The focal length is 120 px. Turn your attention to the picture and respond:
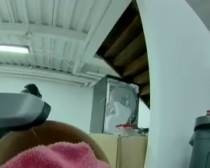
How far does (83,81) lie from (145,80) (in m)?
1.739

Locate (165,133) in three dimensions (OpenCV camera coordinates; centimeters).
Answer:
(39.8, 28.3, 69.6)

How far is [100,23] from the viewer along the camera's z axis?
5.691 feet

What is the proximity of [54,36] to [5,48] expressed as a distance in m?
1.001

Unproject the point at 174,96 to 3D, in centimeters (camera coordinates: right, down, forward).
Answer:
(49.2, 5.9, 83.6)

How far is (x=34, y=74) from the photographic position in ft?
9.617

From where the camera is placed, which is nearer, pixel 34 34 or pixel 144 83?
pixel 34 34

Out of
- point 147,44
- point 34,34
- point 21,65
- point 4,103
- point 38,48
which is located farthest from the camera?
point 21,65

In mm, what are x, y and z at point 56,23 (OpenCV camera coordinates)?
(-769, -1103, 1982)

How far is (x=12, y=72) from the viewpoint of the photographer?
275.0cm

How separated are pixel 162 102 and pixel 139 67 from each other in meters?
1.592

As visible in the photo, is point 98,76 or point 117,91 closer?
point 117,91

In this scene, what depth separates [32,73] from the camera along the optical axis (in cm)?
289.5

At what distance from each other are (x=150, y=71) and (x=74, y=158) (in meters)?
0.929

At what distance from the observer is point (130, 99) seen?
1.750 meters

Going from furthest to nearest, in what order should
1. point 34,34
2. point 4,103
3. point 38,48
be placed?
point 38,48 → point 34,34 → point 4,103

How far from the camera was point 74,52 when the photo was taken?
273.2cm

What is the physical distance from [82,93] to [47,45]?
172.1 cm

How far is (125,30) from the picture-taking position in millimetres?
1896

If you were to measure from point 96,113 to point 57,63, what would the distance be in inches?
82.59

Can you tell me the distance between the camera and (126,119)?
5.221 feet

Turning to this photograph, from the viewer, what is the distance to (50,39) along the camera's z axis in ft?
7.489

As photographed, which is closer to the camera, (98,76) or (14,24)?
(14,24)
